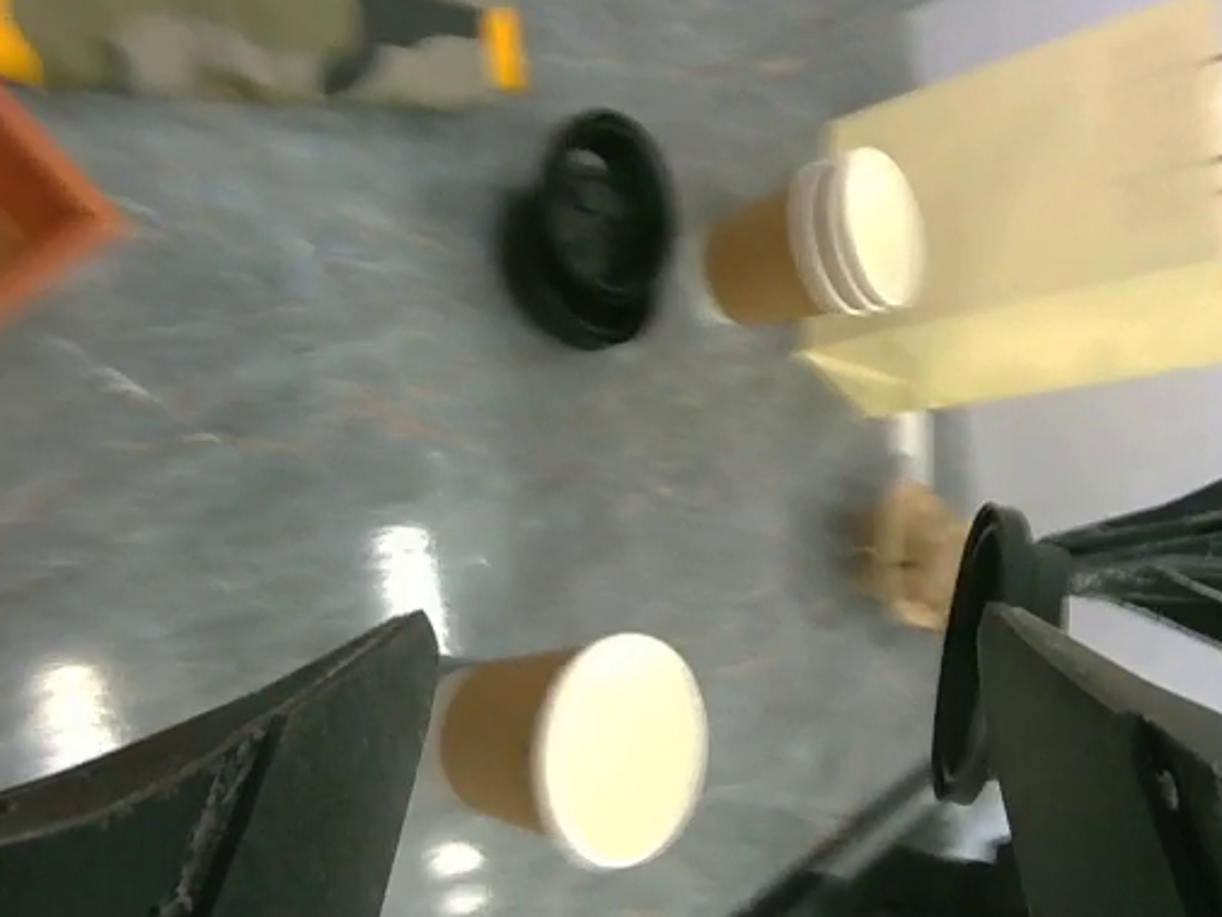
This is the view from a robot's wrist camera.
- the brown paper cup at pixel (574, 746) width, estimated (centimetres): 10.8
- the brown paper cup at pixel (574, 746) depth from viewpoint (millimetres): 343
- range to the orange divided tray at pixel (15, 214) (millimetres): 292
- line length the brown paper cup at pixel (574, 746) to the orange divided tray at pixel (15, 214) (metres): 0.249
